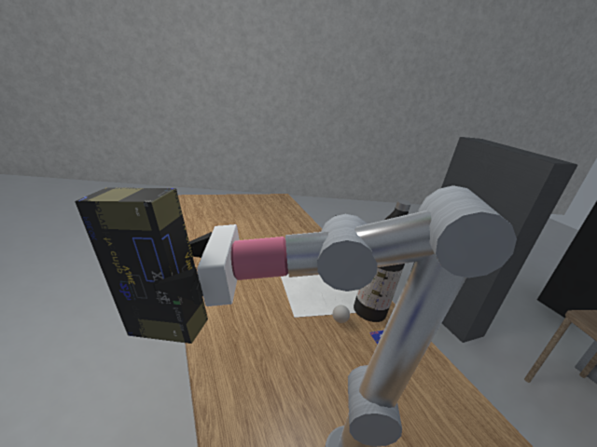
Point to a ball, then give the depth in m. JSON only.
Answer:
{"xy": [340, 314], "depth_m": 0.742}

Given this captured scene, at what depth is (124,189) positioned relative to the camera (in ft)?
1.11

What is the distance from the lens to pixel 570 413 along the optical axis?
1.50 metres

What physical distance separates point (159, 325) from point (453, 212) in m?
0.34

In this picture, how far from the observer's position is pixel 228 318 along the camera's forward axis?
722 mm

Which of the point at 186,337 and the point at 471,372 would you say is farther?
the point at 471,372

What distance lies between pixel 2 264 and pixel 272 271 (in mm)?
2306

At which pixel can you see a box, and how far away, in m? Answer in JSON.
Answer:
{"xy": [142, 256], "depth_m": 0.328}

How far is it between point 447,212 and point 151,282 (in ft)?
1.02

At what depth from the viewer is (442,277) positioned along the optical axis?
300mm

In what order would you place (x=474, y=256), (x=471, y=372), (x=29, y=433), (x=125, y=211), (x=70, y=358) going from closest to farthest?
1. (x=474, y=256)
2. (x=125, y=211)
3. (x=29, y=433)
4. (x=70, y=358)
5. (x=471, y=372)

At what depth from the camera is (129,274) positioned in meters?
0.34

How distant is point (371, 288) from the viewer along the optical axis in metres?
0.75

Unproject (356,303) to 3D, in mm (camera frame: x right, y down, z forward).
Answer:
(150, 206, 801)

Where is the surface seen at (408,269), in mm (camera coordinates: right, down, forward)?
(879, 370, 2495)

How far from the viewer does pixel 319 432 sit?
52.2 centimetres

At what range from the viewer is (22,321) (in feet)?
4.97

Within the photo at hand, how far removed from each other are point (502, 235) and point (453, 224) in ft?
0.14

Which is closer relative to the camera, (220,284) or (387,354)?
(220,284)
